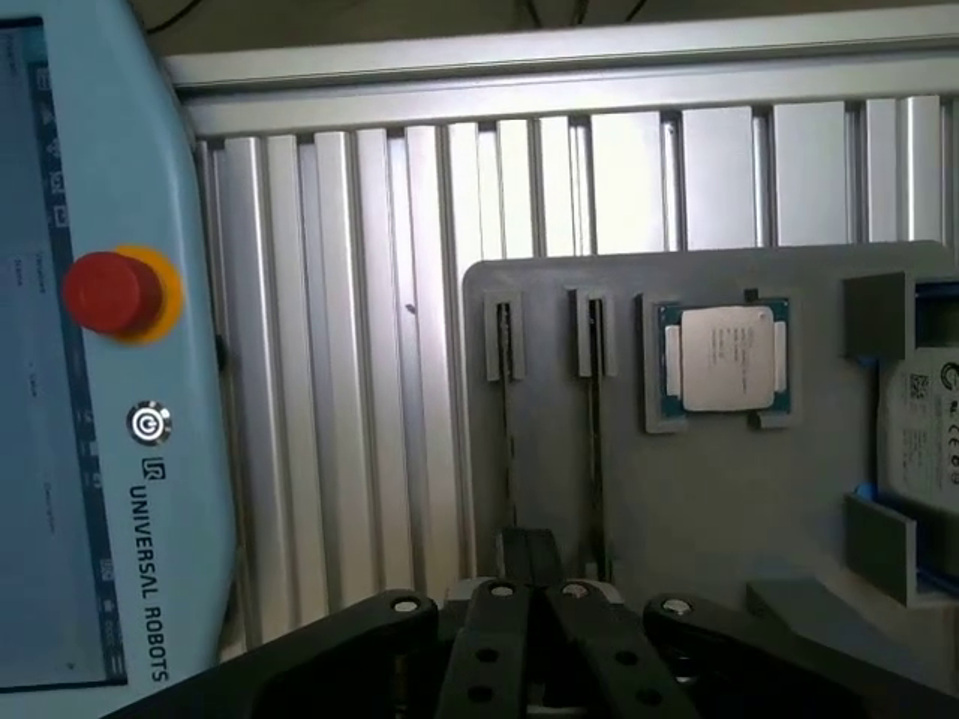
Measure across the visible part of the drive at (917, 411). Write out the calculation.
True size ≈ 5.8 cm
Opposite edges: (917, 349), (917, 501)
Apparent size = 501 - 349 = 152 px
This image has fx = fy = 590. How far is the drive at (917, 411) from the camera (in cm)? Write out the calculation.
Depth = focal length × true size / apparent size = 590 × 5.8 / 152 = 22.5 cm
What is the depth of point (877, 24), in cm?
24.6
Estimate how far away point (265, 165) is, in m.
0.261
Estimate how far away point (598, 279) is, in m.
0.251
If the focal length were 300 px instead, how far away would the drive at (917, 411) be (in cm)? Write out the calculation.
Depth = focal length × true size / apparent size = 300 × 5.8 / 152 = 11.4 cm
